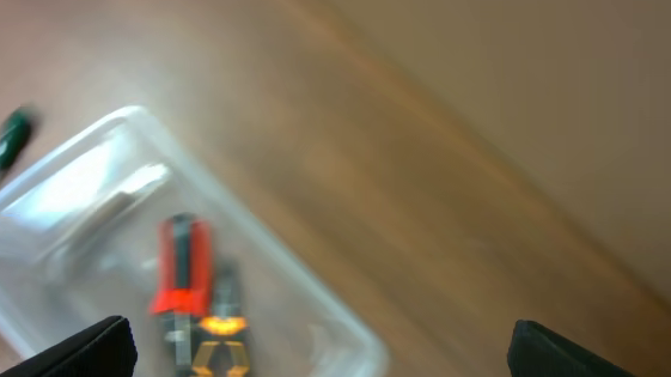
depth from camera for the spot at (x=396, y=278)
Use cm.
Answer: 43.1 cm
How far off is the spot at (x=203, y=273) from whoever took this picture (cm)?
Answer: 37.9 cm
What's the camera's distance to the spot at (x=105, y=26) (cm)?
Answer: 45.3 cm
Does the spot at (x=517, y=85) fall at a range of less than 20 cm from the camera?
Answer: no
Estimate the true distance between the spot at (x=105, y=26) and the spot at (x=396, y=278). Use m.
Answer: 0.449 m
